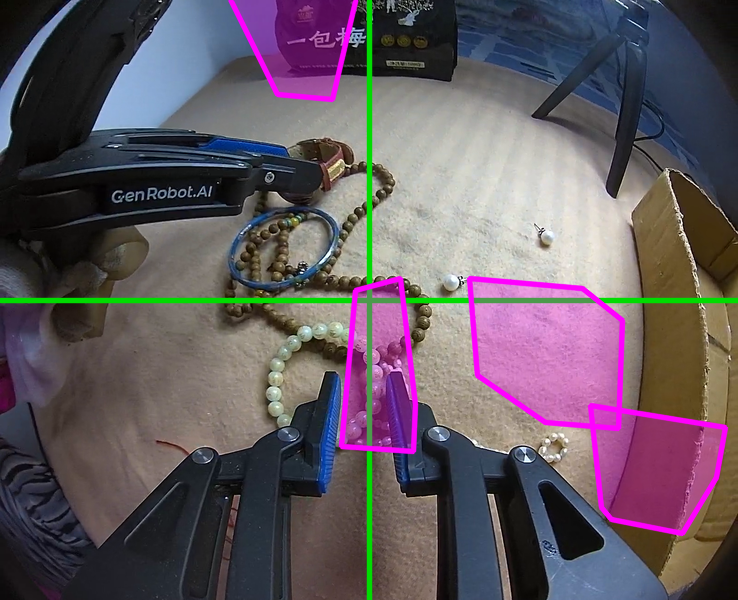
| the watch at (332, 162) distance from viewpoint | 168mm |
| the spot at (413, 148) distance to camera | 196mm |
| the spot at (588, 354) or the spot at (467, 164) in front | The spot at (588, 354) |
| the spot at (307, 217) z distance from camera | 179mm |
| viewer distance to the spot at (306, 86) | 279mm |
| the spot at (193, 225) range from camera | 198mm |
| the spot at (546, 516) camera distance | 41mm |
